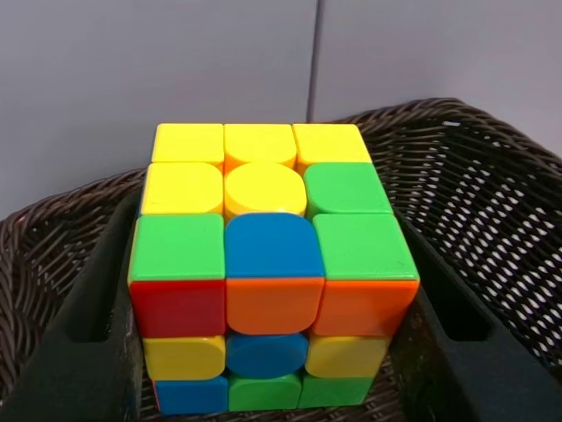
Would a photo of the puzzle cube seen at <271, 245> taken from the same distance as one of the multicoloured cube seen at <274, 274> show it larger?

No.

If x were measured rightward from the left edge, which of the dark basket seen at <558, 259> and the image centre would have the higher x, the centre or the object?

The object.

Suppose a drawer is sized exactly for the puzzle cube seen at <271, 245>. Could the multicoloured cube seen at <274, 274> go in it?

No.

